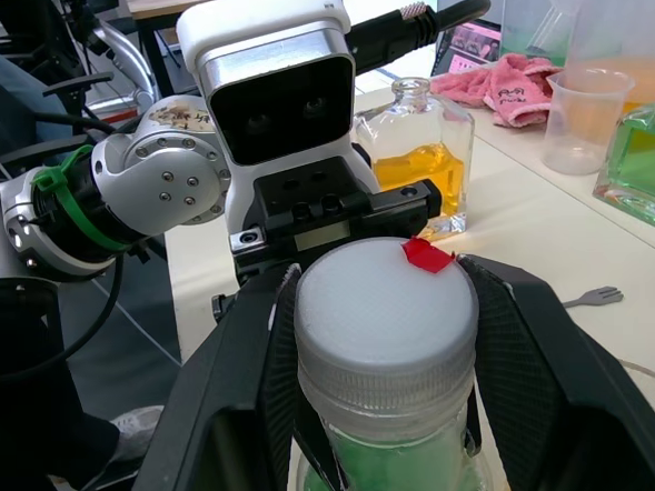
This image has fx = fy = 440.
Could you estimate how far the point at (616,310) is from the camera in cm? Roughly is fine.

32cm

hey which is further back, the point at (177,219) or the point at (599,7)

the point at (599,7)

What is the true 3D distance from the cap at pixel (385,312) to the point at (215,369) in cm? Roughly is fine.

3cm

Given the point at (467,377) and the point at (308,211), return the one farther from the camera.

the point at (308,211)

